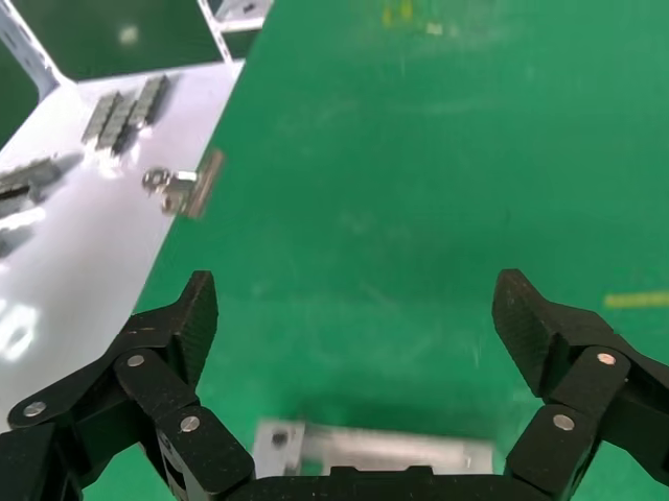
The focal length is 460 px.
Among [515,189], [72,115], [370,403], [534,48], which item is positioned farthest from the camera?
[72,115]

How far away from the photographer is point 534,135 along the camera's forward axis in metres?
0.354

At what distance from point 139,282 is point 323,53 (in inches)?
12.13

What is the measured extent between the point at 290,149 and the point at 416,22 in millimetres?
212

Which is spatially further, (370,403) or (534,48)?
(534,48)

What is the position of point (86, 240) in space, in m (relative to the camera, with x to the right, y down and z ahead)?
(-0.293, -0.012, 0.527)

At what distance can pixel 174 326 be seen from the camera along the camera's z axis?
12.3cm

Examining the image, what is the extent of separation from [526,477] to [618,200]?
0.939 feet

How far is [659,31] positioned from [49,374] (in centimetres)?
63.3

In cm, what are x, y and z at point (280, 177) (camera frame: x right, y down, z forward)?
(-4.4, -6.0, 37.3)

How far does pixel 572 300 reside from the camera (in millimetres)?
270

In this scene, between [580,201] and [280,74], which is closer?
[580,201]

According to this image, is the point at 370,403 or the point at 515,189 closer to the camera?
the point at 370,403

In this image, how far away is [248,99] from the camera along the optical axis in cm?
45.0

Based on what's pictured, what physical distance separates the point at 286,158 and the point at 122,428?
1.017ft

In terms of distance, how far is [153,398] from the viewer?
0.311 feet

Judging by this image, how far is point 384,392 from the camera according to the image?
0.252 m

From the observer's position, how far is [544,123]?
1.177ft

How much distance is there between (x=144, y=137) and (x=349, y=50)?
0.331 metres

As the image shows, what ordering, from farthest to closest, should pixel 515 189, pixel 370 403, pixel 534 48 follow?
pixel 534 48 → pixel 515 189 → pixel 370 403

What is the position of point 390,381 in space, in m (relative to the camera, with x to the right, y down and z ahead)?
(0.031, 0.074, 0.255)

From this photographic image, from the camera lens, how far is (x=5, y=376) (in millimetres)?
436

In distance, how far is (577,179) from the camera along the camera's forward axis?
0.321m
